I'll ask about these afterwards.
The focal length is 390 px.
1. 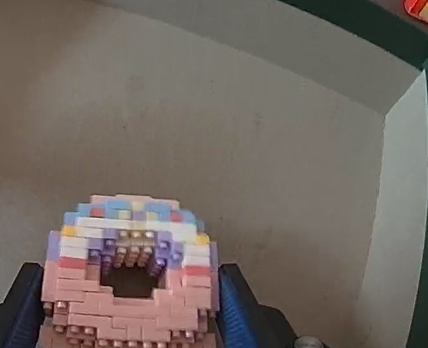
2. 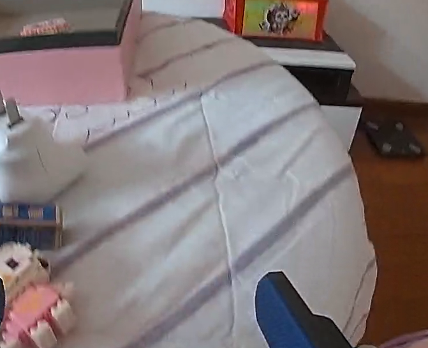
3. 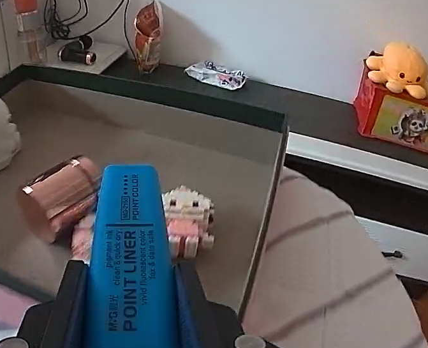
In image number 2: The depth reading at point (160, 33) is 16 inches.
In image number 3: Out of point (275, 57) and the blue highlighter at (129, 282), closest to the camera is the blue highlighter at (129, 282).
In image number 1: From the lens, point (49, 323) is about 4 inches away.
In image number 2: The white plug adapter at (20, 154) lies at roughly 7 inches from the camera.
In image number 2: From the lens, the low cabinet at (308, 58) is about 45 inches away.
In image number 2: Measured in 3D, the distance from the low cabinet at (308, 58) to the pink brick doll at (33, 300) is 45 inches.
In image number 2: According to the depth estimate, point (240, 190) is 9 inches from the camera.
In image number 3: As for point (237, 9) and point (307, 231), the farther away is point (237, 9).
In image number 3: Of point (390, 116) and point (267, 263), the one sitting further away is point (390, 116).
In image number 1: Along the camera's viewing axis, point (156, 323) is 4 inches out.
